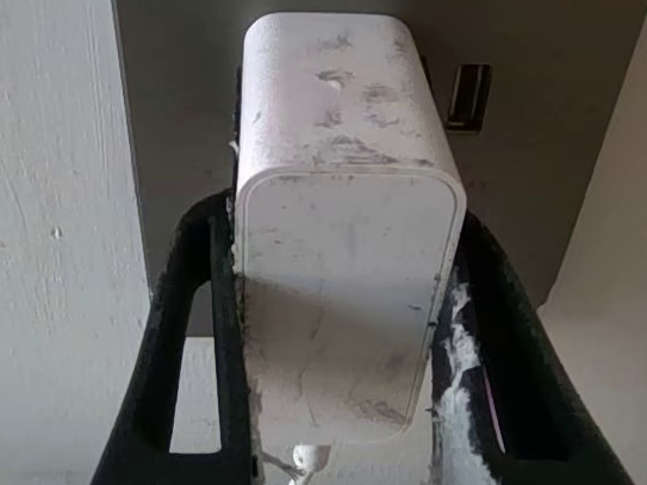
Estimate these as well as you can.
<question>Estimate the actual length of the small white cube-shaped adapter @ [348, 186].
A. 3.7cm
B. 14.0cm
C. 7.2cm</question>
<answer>C.</answer>
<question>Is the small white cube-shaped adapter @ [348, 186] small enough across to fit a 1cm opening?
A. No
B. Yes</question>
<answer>A.</answer>
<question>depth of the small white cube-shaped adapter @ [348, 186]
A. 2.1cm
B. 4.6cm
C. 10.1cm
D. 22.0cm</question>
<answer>C.</answer>
